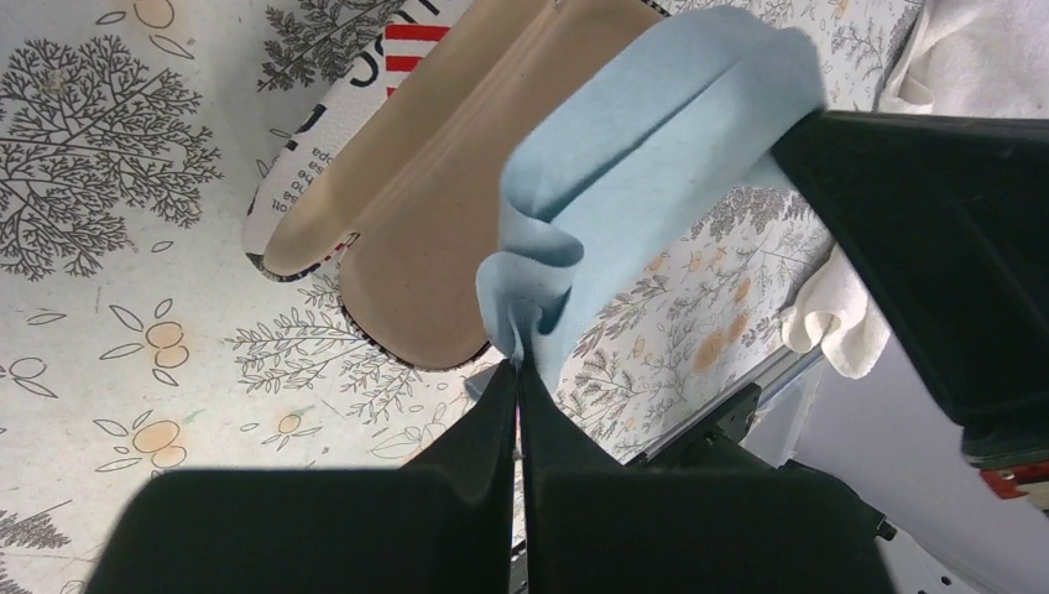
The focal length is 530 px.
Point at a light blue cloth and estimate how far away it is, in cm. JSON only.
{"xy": [661, 135], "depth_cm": 12.1}
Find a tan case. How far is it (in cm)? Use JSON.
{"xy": [406, 191], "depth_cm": 19.2}
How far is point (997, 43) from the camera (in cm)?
42.2
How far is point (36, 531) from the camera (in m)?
0.160
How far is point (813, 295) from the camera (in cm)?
49.2
